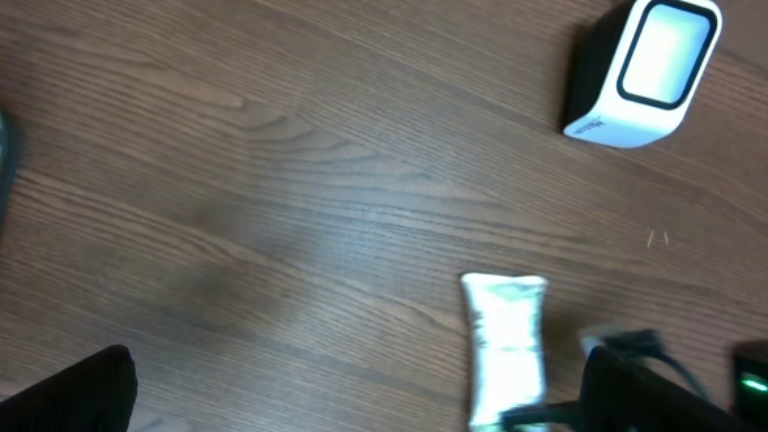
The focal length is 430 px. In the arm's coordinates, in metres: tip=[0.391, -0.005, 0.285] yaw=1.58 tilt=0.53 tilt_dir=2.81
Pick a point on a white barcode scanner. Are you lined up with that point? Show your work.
White barcode scanner: pixel (647, 48)
Where the gripper would land: (286, 269)
Gap right in the image ≈ 0.297 m
Gap up in the image ≈ 0.194 m
Image right, in the arm's axes = (cos(yaw), sin(yaw)) = (cos(1.58), sin(1.58)) = (-0.009, 1.000)
Image up, in the arm's axes = (-sin(yaw), cos(yaw)) = (-1.000, -0.009)
Move = gap right × image right + gap up × image up = 0.297 × (-0.009, 1.000) + 0.194 × (-1.000, -0.009) = (-0.197, 0.295) m
New position = tip + move = (0.391, -0.005) + (-0.197, 0.295) = (0.194, 0.290) m
Distance to move = √((-0.197)² + 0.295²) = 0.355 m
Lined up (within 0.02 m)? 0.355 ≥ 0.02, so no
